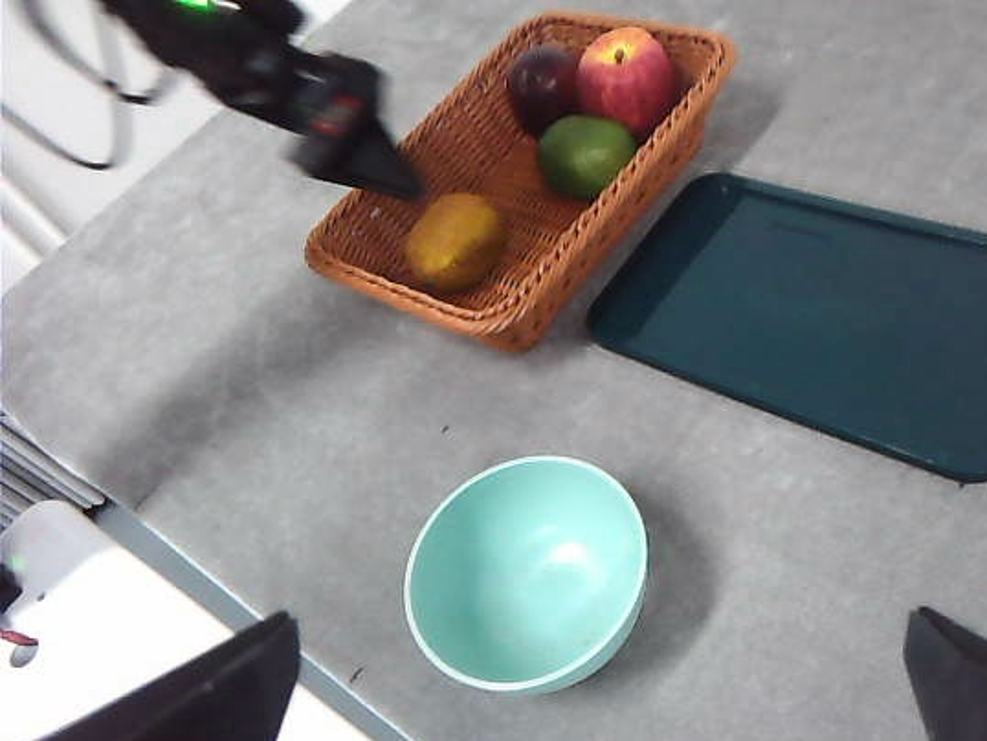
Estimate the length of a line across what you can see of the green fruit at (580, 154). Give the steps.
Physical span ≈ 6.2 cm
Opposite edges: (549, 186), (614, 121)
Span in pixels = sqrt((614 - 549)^2 + (186 - 121)^2) = 92 px
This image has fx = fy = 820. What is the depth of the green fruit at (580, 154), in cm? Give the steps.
Depth = focal length * physical span / span in pixels = 820 * 6.2 / 92 = 55.3 cm
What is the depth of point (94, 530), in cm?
54.3
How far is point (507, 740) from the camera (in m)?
0.403
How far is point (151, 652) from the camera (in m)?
0.481
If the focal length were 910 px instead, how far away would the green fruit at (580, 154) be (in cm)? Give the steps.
Depth = focal length * physical span / span in pixels = 910 * 6.2 / 92 = 61.3 cm
